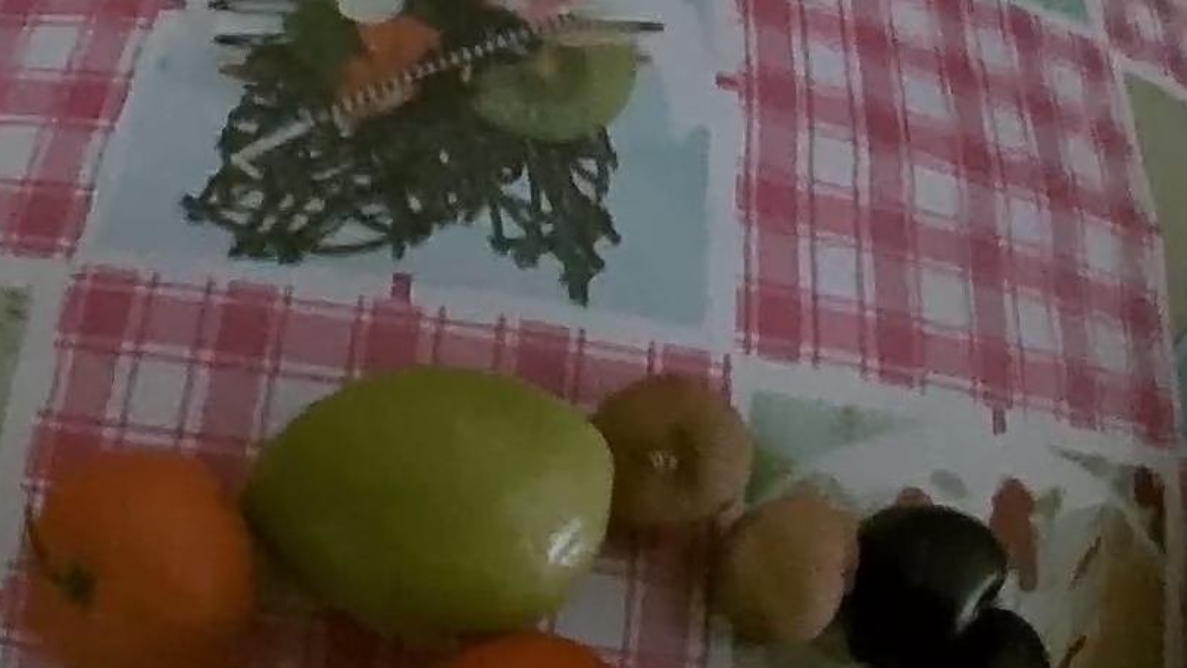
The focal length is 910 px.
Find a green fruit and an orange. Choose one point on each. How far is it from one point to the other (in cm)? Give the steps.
Green fruit: at (437, 501), depth ≈ 11.7 cm
Orange: at (143, 553), depth ≈ 11.1 cm
Offset in the image plane ≈ 3.9 cm
Depth offset = 11.7 − 11.1 = 0.6 cm
Total distance = √(offset in the image plane² + depth offset²) = √(3.9² + 0.6²) = 3.9 cm
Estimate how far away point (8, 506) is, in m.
0.137
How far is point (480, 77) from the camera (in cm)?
16.5
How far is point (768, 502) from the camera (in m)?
0.142
